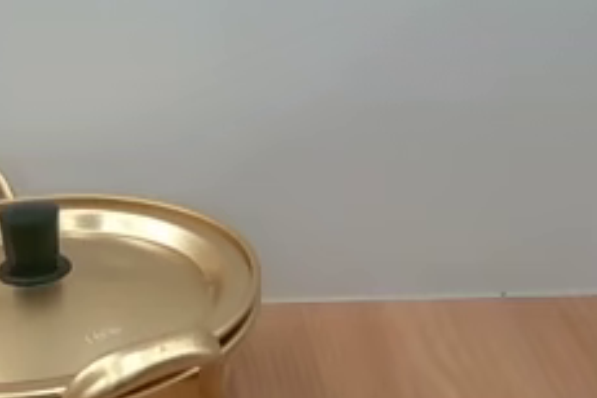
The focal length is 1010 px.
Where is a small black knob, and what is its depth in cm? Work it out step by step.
Position in the image: (32, 262)
Opposite edges: (34, 200), (34, 285)
Apparent size = 285 − 200 = 85 px
Physical size ≈ 3.1 cm
Distance = focal length × physical size ÷ apparent size = 1010 × 3.1 ÷ 85 = 36.8 cm
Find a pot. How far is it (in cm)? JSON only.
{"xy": [32, 350], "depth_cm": 32.2}
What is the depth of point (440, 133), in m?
0.466
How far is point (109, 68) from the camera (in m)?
0.458
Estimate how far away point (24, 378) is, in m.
0.308
